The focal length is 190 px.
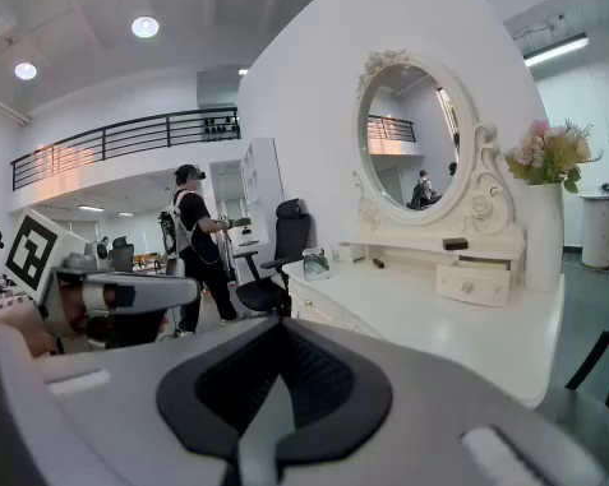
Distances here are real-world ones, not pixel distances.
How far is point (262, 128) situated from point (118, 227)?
5.165 m

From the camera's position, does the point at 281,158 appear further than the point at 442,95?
Yes

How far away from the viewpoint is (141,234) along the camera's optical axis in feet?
13.939

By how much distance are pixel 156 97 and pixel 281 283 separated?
4836 millimetres

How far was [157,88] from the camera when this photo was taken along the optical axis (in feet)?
9.075

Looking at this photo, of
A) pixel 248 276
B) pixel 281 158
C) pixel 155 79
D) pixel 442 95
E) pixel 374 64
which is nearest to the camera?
pixel 442 95

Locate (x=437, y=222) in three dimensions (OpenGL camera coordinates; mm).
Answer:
(467, 63, -615)

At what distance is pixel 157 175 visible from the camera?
10.517ft

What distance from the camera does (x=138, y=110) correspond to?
2703 millimetres

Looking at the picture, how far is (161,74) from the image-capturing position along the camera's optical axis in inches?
105.94

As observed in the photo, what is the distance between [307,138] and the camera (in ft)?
4.185

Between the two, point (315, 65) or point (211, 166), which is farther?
point (211, 166)

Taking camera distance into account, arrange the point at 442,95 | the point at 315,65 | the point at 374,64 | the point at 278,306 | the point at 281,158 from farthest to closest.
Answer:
the point at 281,158
the point at 278,306
the point at 315,65
the point at 374,64
the point at 442,95

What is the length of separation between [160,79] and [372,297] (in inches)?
219.36

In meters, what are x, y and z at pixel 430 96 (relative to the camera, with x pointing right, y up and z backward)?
(0.455, 0.491, -0.503)

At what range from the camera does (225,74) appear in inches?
132.86

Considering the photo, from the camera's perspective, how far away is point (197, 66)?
288.6 centimetres

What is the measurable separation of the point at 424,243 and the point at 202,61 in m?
5.263

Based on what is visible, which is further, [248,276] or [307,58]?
[248,276]

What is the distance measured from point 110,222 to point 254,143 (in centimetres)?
533.4

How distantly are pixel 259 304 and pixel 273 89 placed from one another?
197.4 cm

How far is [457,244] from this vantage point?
18.48 inches

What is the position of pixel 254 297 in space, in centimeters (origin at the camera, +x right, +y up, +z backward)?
(-37.6, -42.8, -143.1)
